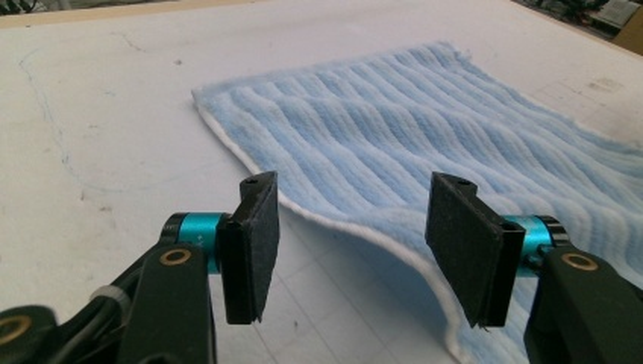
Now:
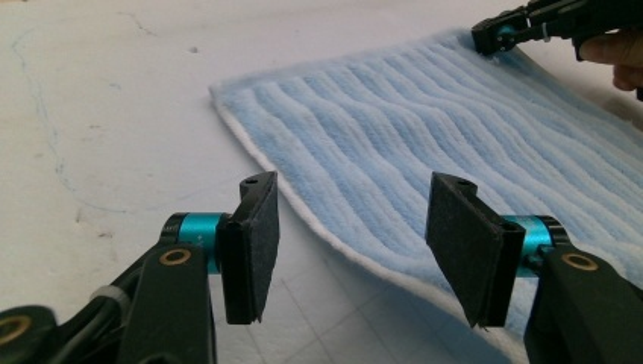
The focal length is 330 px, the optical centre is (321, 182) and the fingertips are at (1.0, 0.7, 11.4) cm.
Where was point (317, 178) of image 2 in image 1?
[281, 160]
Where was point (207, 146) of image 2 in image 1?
[189, 139]
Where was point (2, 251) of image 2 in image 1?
[21, 222]
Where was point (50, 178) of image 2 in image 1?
[58, 167]
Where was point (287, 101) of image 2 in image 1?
[258, 98]
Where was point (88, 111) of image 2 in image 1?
[87, 114]
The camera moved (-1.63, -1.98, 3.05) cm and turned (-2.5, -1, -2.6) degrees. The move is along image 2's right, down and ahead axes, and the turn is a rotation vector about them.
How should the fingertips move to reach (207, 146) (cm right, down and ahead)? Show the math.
Same point in image 1: (189, 139)
Lens distortion: small
With the camera's turn undone = (189, 139) rotated by (2.5, 1, 2.6) degrees = (197, 119)
Shift in y = 119 - 146 = -27 px
Pixels from centre = 119 - 182 = -63 px
Depth = (focal length × move down - pixels from centre × move ahead) / shift = (330 × (-1.98) - (-63) × 3.05) / (-27) = (-653.4 - (-192.15)) / (-27) = -461.25 / (-27) = 17.1 cm
Right of the camera = (x - centre x) × depth / focal length = (207 - 321) × 17.1 / 330 = -5.9 cm
Down from the camera = (y - centre y) × depth / focal length = (146 - 182) × 17.1 / 330 = -1.9 cm
Offset = (right, down, depth) - fingertips = (-5.9, -1.9, 17.1) - (1.0, 0.7, 11.4) = (-6.9, -2.6, 5.7) cm
Between the fingers? no
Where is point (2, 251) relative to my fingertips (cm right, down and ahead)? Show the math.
Same point in image 1: (21, 222)
Lens distortion: small
With the camera's turn undone = (21, 222) rotated by (2.5, 1, 2.6) degrees = (31, 194)
Shift in y = 194 - 251 = -57 px
Pixels from centre = 194 - 182 = 12 px
Depth = (focal length × move down - pixels from centre × move ahead) / shift = (330 × (-1.98) - 12 × 3.05) / (-57) = (-653.4 - 36.6) / (-57) = -690 / (-57) = 12.1 cm
Right of the camera = (x - centre x) × depth / focal length = (2 - 321) × 12.1 / 330 = -11.7 cm
Down from the camera = (y - centre y) × depth / focal length = (251 - 182) × 12.1 / 330 = 2.5 cm
Offset = (right, down, depth) - fingertips = (-11.7, 2.5, 12.1) - (1.0, 0.7, 11.4) = (-12.7, 1.8, 0.7) cm
Between the fingers? no
